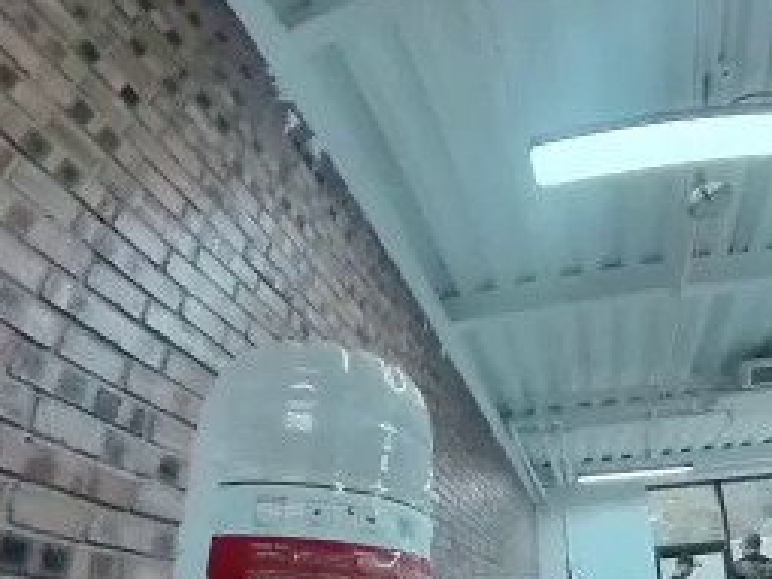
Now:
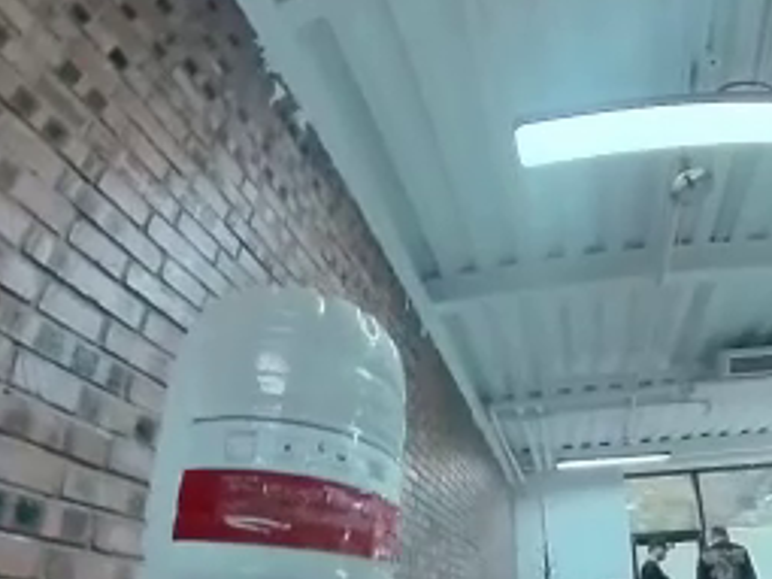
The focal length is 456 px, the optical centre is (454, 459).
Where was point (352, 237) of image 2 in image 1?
[370, 263]
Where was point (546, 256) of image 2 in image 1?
[563, 272]
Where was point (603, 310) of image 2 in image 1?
[622, 324]
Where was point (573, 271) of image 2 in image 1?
[591, 286]
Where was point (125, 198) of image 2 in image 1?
[142, 237]
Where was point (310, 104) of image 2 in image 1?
[323, 131]
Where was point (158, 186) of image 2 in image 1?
[175, 223]
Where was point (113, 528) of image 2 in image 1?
[140, 569]
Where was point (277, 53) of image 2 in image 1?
[288, 80]
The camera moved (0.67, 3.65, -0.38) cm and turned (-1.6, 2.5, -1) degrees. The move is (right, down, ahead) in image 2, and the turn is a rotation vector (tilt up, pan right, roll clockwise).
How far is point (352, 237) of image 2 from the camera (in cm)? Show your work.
Same point in image 1: (370, 263)
Lens distortion: too large to triangulate
Depth ≈ 150.6 cm
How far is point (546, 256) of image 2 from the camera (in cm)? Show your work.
Same point in image 1: (563, 272)
Lens distortion: too large to triangulate
Depth ≈ 241.3 cm
